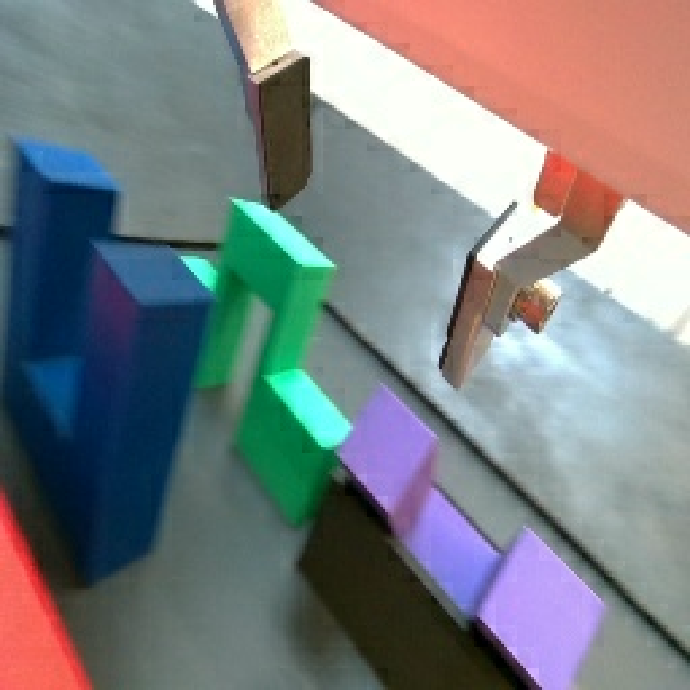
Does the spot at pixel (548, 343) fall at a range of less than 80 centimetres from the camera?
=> yes
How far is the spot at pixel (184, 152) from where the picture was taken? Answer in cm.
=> Approximately 42.9 centimetres.
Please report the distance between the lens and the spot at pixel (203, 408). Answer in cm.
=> Roughly 27.3 centimetres from the viewpoint.
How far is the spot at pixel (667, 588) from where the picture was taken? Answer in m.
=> The depth is 0.335 metres.
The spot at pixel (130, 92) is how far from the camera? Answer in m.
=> It's 0.386 metres away.
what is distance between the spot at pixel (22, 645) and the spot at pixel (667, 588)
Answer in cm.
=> 42.3 centimetres
